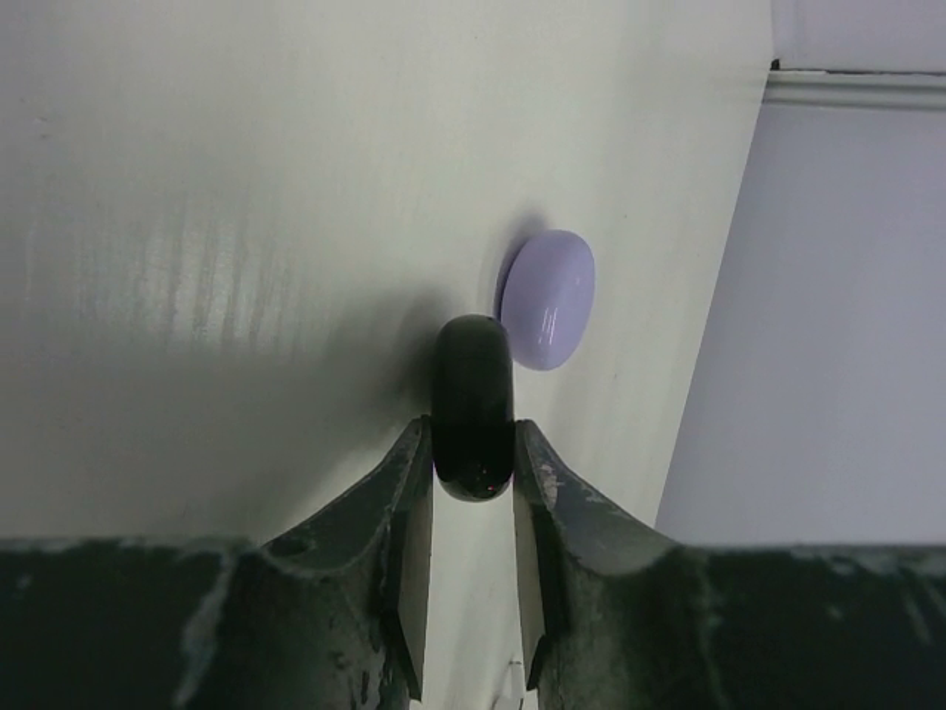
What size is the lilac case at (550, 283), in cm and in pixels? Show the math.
Real span ≈ 4.8 cm
Endpoints: (526, 367), (565, 231)
Span in the image = √((565 - 526)² + (367 - 231)²) = 141 px
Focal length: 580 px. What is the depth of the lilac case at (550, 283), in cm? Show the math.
Distance from the camera = focal length · real span / span in the image = 580 · 4.8 / 141 = 19.7 cm
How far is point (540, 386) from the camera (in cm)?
24.5
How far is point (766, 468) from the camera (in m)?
0.74
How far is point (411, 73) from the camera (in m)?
0.12
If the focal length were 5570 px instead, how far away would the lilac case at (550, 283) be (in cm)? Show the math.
Distance from the camera = focal length · real span / span in the image = 5570 · 4.8 / 141 = 189.6 cm
